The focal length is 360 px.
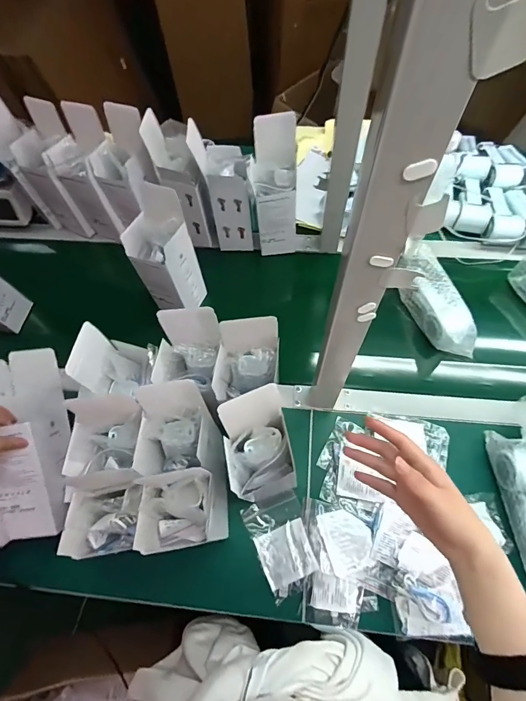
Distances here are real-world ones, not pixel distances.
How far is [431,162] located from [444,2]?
72 mm

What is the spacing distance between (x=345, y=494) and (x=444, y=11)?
1.769ft

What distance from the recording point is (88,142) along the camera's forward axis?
0.661 metres

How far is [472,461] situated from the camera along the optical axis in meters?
0.593

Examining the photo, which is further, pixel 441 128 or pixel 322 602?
pixel 322 602

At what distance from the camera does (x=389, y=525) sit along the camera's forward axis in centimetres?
52.1

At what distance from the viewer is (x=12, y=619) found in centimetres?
114.5

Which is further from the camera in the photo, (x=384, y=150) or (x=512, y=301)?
(x=512, y=301)

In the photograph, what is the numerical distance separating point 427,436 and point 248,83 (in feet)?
6.440

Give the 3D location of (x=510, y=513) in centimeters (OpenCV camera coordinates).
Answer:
(36.0, 23.7, 52.5)

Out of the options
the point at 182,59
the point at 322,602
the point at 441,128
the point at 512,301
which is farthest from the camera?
the point at 182,59

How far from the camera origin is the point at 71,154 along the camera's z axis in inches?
26.04

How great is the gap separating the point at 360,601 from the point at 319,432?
23.7 centimetres

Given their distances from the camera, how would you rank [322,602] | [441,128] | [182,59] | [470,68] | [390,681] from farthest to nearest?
1. [182,59]
2. [322,602]
3. [390,681]
4. [441,128]
5. [470,68]

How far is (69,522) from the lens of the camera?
38.2cm

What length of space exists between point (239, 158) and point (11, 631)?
1.513m

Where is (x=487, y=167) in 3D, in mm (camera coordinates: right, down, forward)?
(484, -395, 780)

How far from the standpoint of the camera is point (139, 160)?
2.108 ft

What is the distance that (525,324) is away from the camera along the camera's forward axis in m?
0.733

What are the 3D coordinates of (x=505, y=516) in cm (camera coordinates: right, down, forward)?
(35.6, 24.3, 53.1)

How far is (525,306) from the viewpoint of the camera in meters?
0.719

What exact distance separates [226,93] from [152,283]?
5.537 ft

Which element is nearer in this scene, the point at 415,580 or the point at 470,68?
the point at 470,68
